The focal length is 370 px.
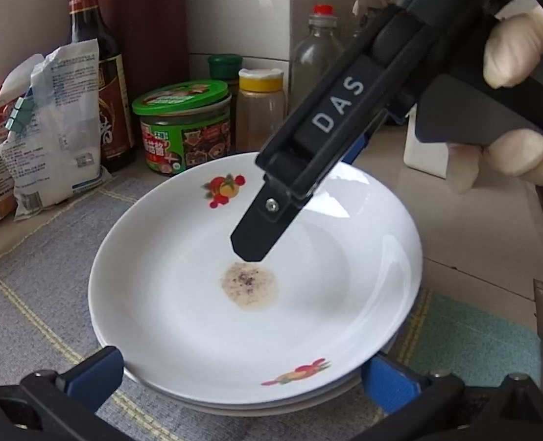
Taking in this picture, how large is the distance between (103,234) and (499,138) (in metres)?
0.29

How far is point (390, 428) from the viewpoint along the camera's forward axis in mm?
66

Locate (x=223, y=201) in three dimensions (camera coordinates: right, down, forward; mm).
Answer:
(-31, -13, 239)

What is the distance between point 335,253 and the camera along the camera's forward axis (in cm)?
19.0

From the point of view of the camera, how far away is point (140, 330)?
0.518ft

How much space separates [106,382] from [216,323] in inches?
2.60

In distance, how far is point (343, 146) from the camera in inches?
4.13

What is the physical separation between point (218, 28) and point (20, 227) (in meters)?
0.33

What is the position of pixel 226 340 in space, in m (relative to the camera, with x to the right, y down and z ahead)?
(-0.020, 0.054, 0.157)

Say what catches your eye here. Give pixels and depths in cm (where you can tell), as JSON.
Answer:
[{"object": "grey woven mat", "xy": [1, 316], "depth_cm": 20.1}, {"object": "top plate", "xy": [247, 287]}]

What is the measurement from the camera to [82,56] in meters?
0.29

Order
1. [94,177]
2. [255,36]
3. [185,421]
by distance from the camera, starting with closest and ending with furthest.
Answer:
[185,421]
[94,177]
[255,36]

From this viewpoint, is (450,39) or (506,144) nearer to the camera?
(450,39)

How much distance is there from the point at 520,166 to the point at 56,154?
1.172 feet

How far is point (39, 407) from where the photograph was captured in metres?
0.07

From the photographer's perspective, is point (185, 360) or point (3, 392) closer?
point (3, 392)

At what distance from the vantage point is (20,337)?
0.19 metres

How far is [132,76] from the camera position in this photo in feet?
1.21
